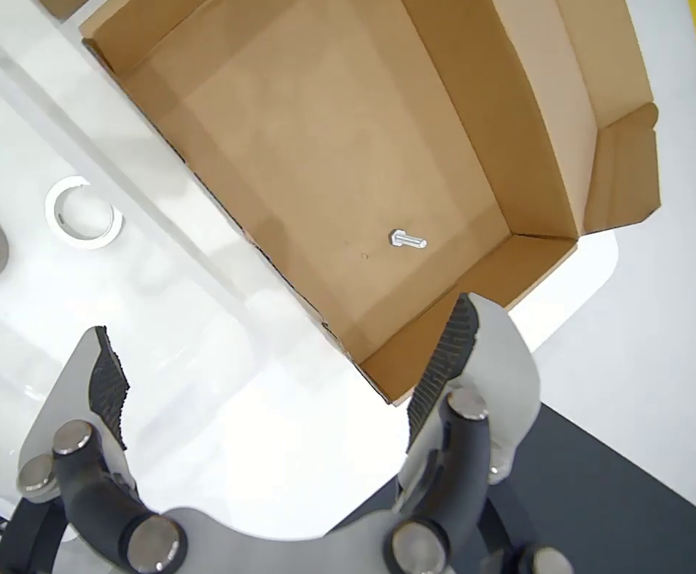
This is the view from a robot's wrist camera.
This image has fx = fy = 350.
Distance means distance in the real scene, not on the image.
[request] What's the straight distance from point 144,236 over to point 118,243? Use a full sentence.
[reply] The straight-line distance between point 144,236 and point 118,243 is 20 millimetres.
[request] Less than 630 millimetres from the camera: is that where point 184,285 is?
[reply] Yes
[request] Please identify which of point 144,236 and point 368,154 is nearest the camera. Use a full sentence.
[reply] Comparing point 144,236 with point 368,154, the nearer to the camera is point 144,236.
